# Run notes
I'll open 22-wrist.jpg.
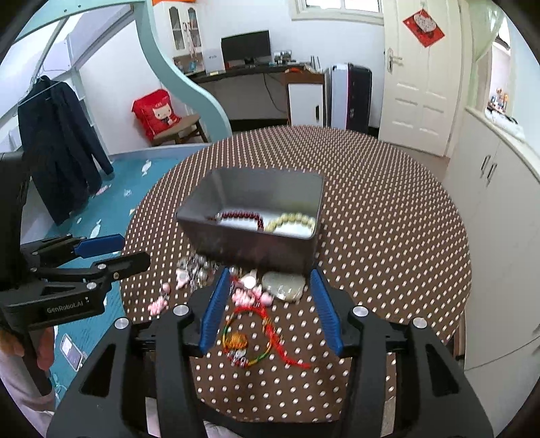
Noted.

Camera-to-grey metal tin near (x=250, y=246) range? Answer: 19.4 cm
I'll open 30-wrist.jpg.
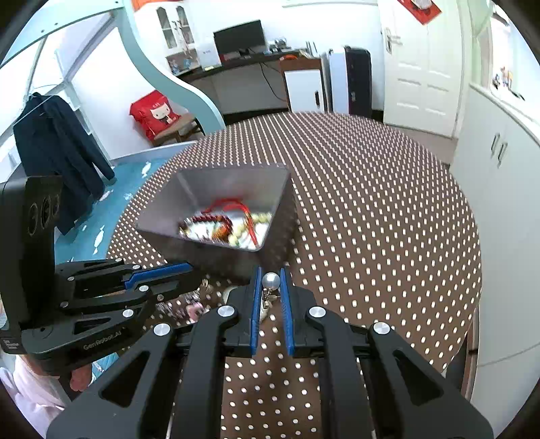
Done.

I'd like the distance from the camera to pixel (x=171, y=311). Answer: 18.6 cm
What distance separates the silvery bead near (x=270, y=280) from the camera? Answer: 11.8 cm
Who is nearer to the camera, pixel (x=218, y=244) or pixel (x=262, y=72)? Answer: Pixel (x=218, y=244)
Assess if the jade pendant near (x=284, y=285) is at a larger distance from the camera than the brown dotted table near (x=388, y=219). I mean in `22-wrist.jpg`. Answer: No
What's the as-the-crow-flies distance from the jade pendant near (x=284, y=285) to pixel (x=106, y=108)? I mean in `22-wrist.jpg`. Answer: 183.4 cm
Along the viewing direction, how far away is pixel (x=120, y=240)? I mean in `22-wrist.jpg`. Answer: 17.6 cm
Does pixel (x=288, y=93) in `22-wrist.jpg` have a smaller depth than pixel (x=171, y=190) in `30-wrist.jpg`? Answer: No
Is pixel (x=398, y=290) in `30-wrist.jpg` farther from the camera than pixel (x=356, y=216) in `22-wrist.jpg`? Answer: No
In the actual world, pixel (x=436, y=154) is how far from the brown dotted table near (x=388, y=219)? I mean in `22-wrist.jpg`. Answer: 227.7 cm
